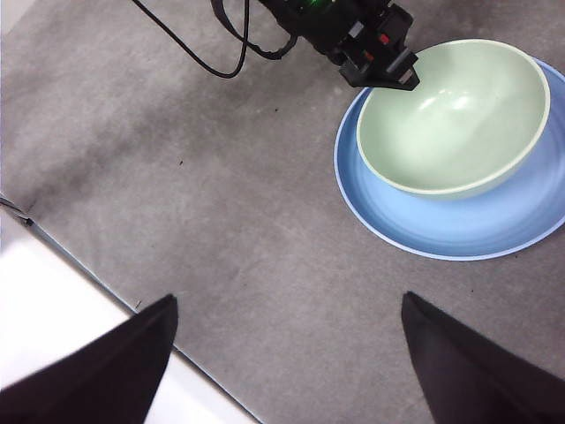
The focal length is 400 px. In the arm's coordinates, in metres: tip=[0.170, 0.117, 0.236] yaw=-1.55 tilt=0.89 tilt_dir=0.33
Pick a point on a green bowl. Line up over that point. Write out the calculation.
Green bowl: pixel (448, 139)
Where the gripper would land: (387, 369)
Gap right in the image ≈ 0.073 m
Gap up in the image ≈ 0.184 m
Image right, in the arm's axes = (cos(yaw), sin(yaw)) = (cos(-1.55), sin(-1.55)) = (0.021, -1.000)
Image up, in the arm's axes = (-sin(yaw), cos(yaw)) = (1.000, 0.021)
Move = gap right × image right + gap up × image up = 0.073 × (0.021, -1.000) + 0.184 × (1.000, 0.021) = (0.186, -0.069) m
Target = tip + move = (0.170, 0.117) + (0.186, -0.069) = (0.356, 0.048) m
Distance to move = √(0.186² + (-0.069)²) = 0.198 m
Lined up to begin with (within 0.02 m)? 0.198 ≥ 0.02, so no
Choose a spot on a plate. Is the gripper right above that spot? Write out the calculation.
Plate: pixel (500, 221)
Where the gripper would land: (387, 369)
Gap right in the image ≈ 0.100 m
Gap up in the image ≈ 0.108 m
Image right, in the arm's axes = (cos(yaw), sin(yaw)) = (cos(-1.55), sin(-1.55)) = (0.021, -1.000)
Image up, in the arm's axes = (-sin(yaw), cos(yaw)) = (1.000, 0.021)
Move = gap right × image right + gap up × image up = 0.100 × (0.021, -1.000) + 0.108 × (1.000, 0.021) = (0.110, -0.098) m
Target = tip + move = (0.170, 0.117) + (0.110, -0.098) = (0.280, 0.019) m
Distance to move = √(0.110² + (-0.098)²) = 0.147 m
Lined up (within 0.02 m)? 0.147 ≥ 0.02, so no
